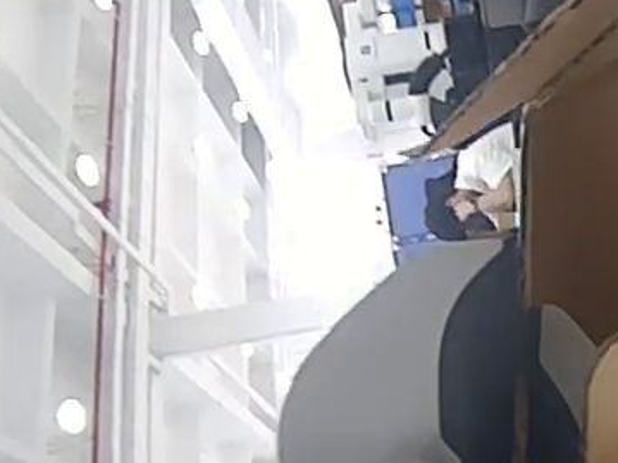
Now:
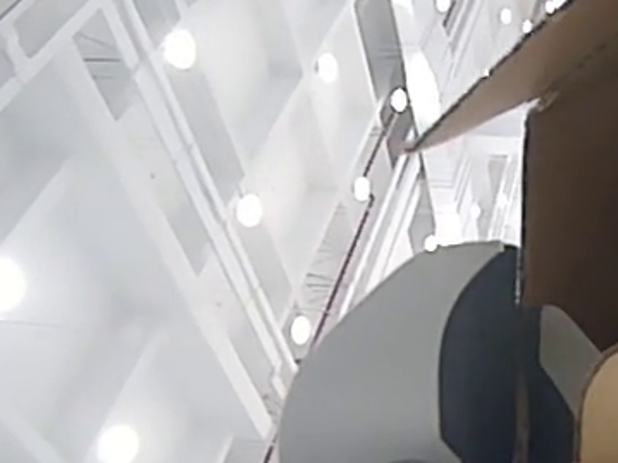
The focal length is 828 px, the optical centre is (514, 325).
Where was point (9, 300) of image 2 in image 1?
out of view
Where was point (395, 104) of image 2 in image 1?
out of view
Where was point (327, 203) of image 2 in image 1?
[68, 21]
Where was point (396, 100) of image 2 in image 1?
out of view
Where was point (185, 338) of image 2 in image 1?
out of view
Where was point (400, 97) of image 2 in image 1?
out of view
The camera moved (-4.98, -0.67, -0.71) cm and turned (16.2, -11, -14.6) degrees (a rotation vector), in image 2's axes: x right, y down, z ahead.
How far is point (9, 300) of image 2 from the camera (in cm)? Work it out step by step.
Match in image 1: out of view, so can't triangulate
Depth by eye ≈ 486.3 cm
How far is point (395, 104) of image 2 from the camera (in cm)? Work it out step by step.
Match in image 1: out of view, so can't triangulate
Depth by eye ≈ 821.1 cm
